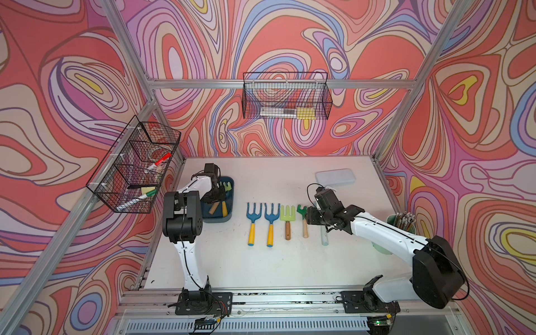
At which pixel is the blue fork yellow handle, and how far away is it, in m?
(271, 217), 0.977 m
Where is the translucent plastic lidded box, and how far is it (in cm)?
(333, 177), 110.6 cm
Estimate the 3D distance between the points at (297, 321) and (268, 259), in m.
0.238
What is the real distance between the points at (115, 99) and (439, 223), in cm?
131.4
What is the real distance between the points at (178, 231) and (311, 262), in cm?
55.8
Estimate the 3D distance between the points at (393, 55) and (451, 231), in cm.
73.1
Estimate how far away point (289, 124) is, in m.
1.107
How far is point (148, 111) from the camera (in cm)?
89.1
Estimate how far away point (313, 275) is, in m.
0.820
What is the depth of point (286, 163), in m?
1.263
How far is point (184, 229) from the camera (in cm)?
55.2
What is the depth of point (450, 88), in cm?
75.3
